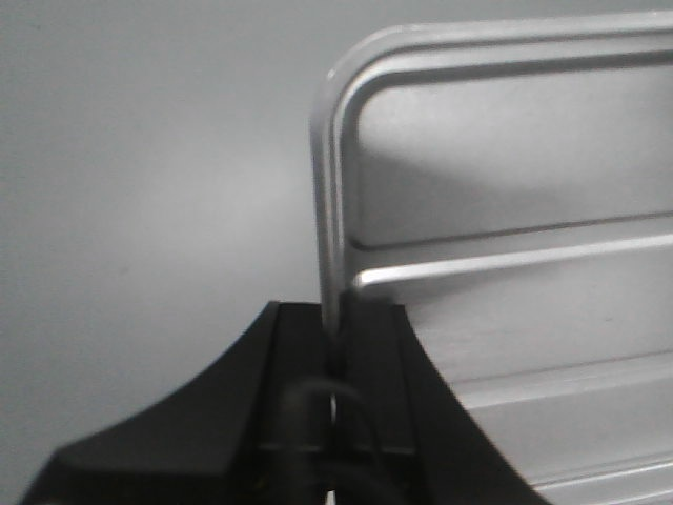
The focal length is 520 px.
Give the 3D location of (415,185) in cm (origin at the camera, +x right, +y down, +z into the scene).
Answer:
(2.0, -0.9, 11.2)

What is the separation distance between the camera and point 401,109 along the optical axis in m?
0.12

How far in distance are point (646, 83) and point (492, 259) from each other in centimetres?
5.3

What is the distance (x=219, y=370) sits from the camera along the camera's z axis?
8.7 cm

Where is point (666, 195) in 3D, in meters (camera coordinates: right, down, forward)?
(0.083, -0.008, 0.126)

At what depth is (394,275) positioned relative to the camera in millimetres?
115

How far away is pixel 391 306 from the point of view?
114mm

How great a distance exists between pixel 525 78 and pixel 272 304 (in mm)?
73

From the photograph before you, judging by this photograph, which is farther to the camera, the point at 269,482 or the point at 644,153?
the point at 644,153

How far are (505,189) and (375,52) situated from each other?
0.135 ft

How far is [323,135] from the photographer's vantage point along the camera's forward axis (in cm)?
11.1

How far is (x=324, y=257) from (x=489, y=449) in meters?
0.06

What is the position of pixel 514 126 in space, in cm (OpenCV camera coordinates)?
(4.1, -2.2, 11.2)

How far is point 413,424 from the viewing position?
78mm

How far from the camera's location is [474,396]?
0.447 feet

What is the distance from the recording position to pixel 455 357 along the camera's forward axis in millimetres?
131

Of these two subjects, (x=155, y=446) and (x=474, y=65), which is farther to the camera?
(x=474, y=65)

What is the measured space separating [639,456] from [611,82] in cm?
12.5

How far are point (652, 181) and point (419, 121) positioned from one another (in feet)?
0.20

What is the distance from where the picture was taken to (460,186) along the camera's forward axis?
11.3 cm
